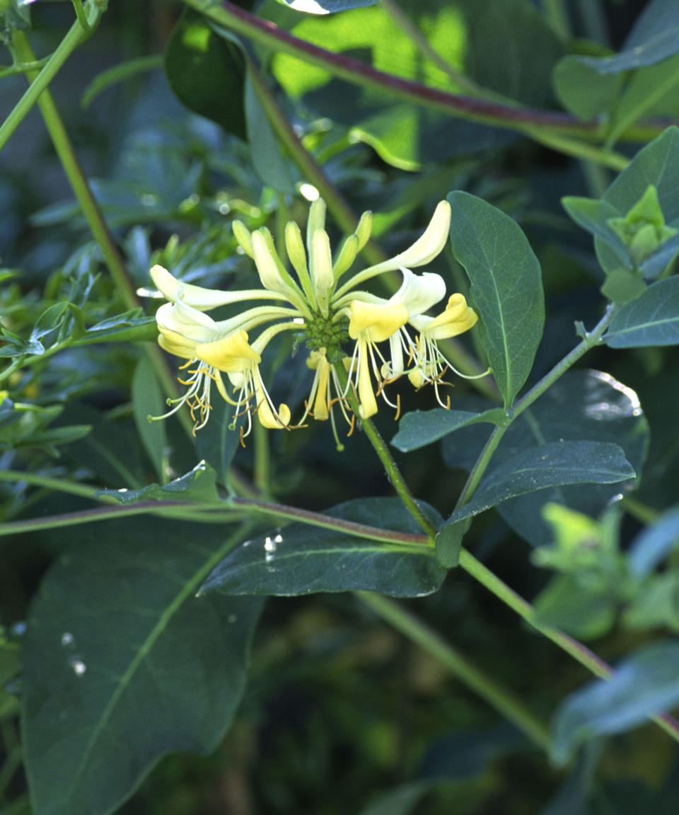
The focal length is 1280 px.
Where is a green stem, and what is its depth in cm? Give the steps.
Pixel: (90, 209)
Endpoints: (15, 30), (188, 431)
Size in the image = sqrt((188 - 15)^2 + (431 - 30)^2) = 437 px
Actual size: about 10.9 cm
Depth = focal length * actual size / size in the image = 1280 * 10.9 / 437 = 31.9 cm
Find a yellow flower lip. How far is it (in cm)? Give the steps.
Pixel: (229, 354)
Endpoints: (196, 352), (261, 357)
Size in the image = sqrt((261 - 196)^2 + (357 - 352)^2) = 65 px
Actual size: about 1.3 cm
Depth = focal length * actual size / size in the image = 1280 * 1.3 / 65 = 25.6 cm
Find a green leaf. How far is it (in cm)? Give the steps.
Pixel: (332, 557)
Endpoints: (205, 581), (433, 550)
Size in the image = sqrt((433 - 205)^2 + (581 - 550)^2) = 230 px
Actual size: about 5.0 cm
Depth = focal length * actual size / size in the image = 1280 * 5.0 / 230 = 27.8 cm
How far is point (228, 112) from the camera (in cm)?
35.3
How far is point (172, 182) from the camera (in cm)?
47.1
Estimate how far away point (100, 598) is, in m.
0.344
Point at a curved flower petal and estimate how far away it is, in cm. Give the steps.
Pixel: (204, 294)
Endpoints: (153, 283), (283, 299)
Size in the image = sqrt((283 - 153)^2 + (299 - 283)^2) = 131 px
Actual size: about 2.8 cm
Depth = focal length * actual size / size in the image = 1280 * 2.8 / 131 = 27.4 cm
